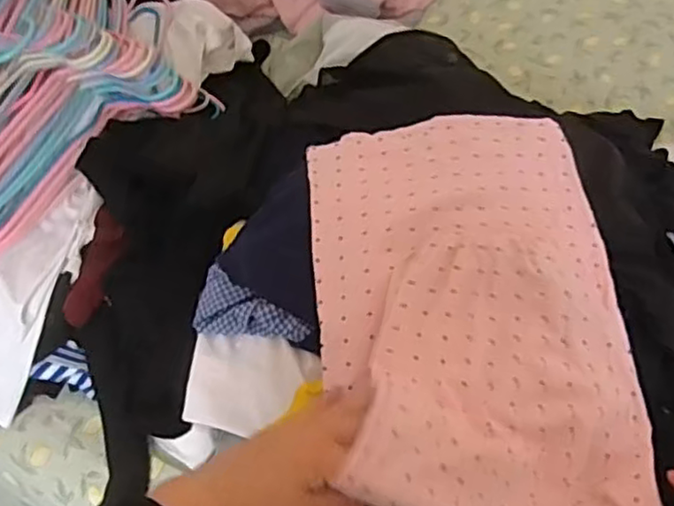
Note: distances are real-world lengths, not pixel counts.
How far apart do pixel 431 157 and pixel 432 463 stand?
320 millimetres

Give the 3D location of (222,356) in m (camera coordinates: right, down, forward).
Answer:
(-0.112, 0.103, 0.654)

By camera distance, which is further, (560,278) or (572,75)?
(572,75)

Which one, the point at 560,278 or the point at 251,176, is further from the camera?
the point at 251,176

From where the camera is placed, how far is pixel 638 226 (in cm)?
71.1

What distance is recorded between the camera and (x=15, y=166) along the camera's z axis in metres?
0.804

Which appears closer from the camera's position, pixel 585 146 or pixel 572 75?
pixel 585 146

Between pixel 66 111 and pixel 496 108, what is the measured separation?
51.8 cm

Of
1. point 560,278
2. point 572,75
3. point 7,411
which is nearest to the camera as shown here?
point 560,278

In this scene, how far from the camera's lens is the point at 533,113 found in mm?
715

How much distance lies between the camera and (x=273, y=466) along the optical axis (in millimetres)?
412

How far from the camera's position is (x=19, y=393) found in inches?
31.50

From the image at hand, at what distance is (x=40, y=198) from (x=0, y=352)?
186 mm

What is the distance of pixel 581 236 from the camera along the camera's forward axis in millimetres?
635

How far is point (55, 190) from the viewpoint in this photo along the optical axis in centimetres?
81.2

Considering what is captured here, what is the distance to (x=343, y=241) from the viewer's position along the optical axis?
2.019 feet

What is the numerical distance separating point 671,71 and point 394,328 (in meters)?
0.755

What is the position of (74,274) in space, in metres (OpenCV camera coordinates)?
(-0.309, 0.027, 0.793)

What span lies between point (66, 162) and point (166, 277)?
214 millimetres

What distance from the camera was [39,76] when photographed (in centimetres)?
80.7

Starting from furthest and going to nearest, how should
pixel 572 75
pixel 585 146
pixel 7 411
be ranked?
pixel 572 75, pixel 7 411, pixel 585 146

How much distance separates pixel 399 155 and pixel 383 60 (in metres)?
0.334

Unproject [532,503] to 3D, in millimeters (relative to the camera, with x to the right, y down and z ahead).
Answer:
(147, 188, 489)
